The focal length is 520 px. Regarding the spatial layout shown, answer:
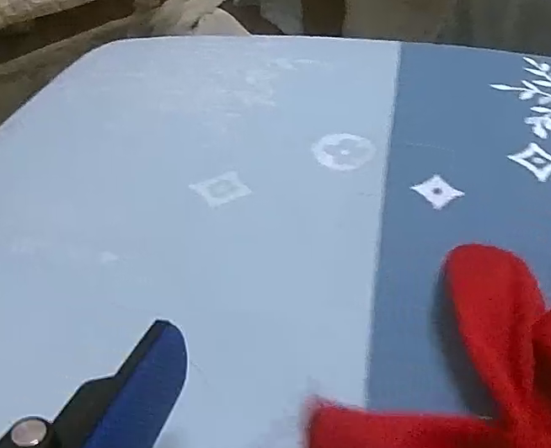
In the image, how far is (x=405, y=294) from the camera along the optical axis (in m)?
0.195

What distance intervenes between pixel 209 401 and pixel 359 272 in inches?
3.11

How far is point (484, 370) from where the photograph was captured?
0.508 feet

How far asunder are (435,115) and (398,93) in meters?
0.033

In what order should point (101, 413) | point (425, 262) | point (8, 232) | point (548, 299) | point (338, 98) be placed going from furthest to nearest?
point (338, 98) > point (8, 232) > point (425, 262) > point (548, 299) > point (101, 413)

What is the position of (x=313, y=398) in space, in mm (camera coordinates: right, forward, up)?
(11, 168, -59)

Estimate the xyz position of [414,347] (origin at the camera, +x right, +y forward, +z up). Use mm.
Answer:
(48, 177, -45)

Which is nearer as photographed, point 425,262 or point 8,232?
point 425,262

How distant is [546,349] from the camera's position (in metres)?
0.148

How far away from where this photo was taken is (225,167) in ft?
0.881

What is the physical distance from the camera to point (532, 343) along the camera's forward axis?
154mm

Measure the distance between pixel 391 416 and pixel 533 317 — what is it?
62mm

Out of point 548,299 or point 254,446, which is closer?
point 254,446

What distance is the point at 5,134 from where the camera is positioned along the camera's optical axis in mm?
330

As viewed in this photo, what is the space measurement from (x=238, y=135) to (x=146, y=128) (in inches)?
2.44

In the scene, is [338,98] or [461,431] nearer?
[461,431]

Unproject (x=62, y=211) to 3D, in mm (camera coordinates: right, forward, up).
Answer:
(-113, 257, 5)

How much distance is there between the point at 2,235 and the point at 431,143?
236 millimetres

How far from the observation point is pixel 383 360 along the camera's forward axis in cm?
17.5

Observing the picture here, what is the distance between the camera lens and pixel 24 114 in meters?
0.347

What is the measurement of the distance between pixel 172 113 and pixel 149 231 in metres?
0.107

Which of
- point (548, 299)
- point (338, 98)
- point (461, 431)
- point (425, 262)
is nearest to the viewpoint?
point (461, 431)

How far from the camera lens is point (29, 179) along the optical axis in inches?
11.13
